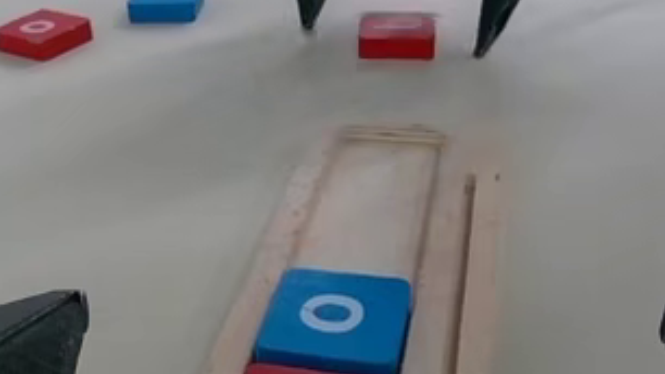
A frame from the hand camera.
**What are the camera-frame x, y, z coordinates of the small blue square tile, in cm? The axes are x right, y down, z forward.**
(0.3, 1.0, 17.8)

